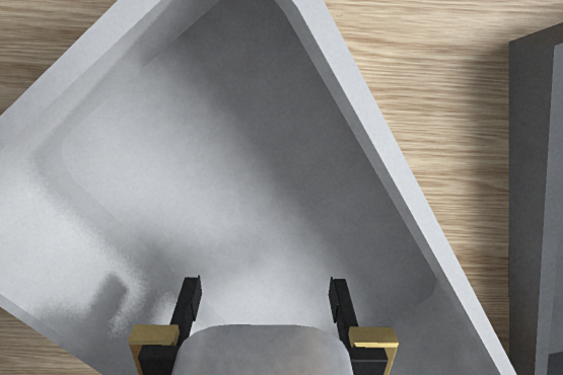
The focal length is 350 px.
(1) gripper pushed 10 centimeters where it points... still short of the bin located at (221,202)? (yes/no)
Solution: no
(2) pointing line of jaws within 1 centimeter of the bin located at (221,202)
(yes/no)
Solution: no
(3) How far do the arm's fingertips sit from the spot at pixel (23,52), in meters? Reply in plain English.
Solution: From the end effector fingertips to the spot at pixel (23,52) it is 0.157 meters.
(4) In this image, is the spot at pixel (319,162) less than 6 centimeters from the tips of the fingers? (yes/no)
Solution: no
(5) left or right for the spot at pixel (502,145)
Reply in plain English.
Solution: To reach the spot at pixel (502,145), the hand has to go right.
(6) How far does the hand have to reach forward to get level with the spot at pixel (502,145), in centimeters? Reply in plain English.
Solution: The gripper's remaining advance to be level with the spot at pixel (502,145) is 5.9 centimeters.
